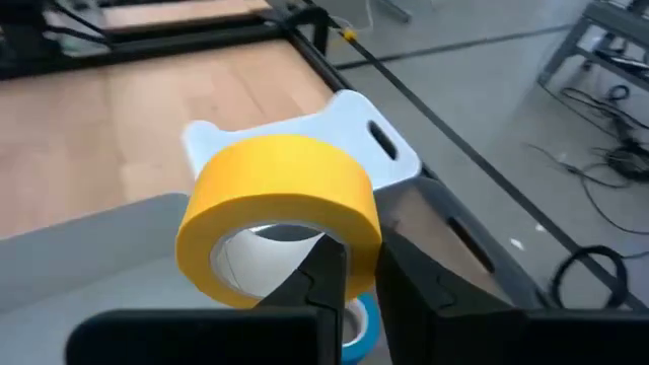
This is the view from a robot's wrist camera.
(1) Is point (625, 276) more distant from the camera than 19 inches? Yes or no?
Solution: yes
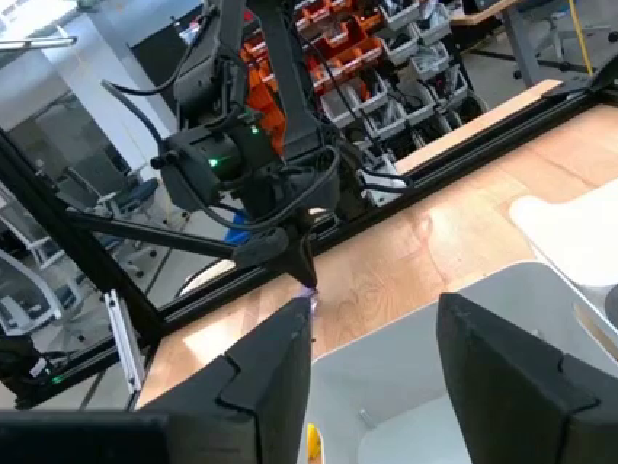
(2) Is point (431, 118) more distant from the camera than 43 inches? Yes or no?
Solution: yes
